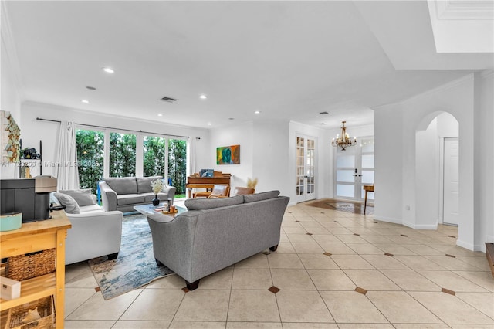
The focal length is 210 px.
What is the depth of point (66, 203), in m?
2.863
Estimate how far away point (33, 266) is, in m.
1.474
